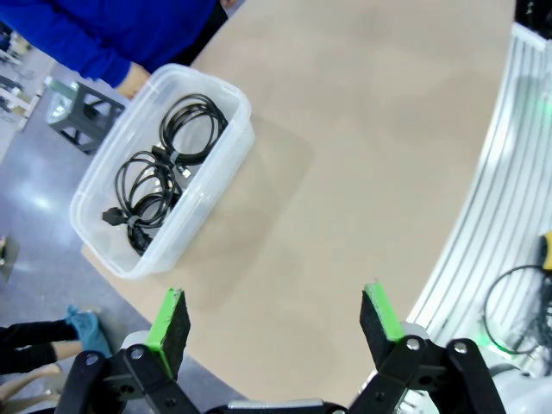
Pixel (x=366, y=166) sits 18.9 inches from the camera.
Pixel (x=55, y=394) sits 59.3 inches from the camera.
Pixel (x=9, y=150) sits 88.4 inches from the camera.
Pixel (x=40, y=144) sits 81.5 inches from the camera.
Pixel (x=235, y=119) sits 16.8 inches from the camera.
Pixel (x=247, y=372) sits 17.8 inches from the camera.
